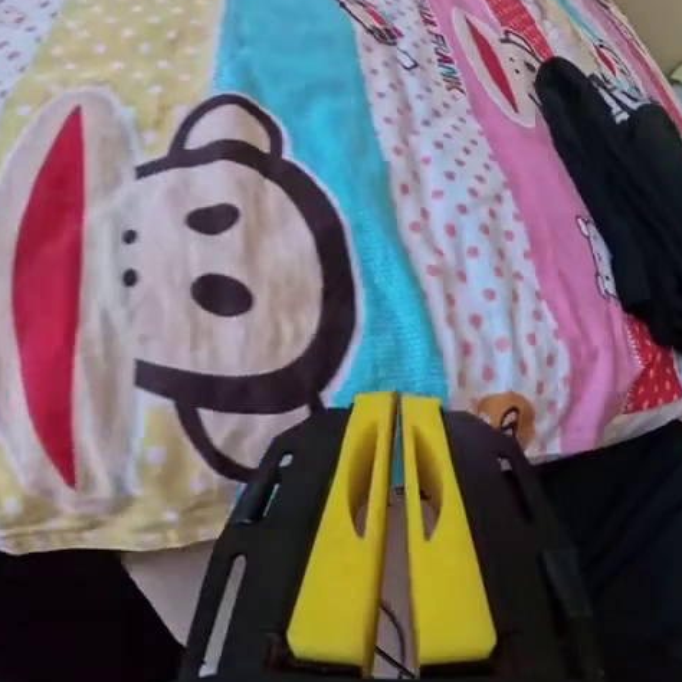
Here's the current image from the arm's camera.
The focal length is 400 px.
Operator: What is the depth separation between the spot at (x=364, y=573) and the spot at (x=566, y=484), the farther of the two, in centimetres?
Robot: Measured from the camera, the spot at (x=566, y=484) sits behind the spot at (x=364, y=573) by 37.6 centimetres.
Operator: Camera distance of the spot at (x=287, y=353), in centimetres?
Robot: The depth at the spot at (x=287, y=353) is 19.6 centimetres.
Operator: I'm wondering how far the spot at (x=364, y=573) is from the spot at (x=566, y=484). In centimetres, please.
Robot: Measured in 3D, the distance from the spot at (x=566, y=484) to the spot at (x=364, y=573) is 49.0 centimetres.
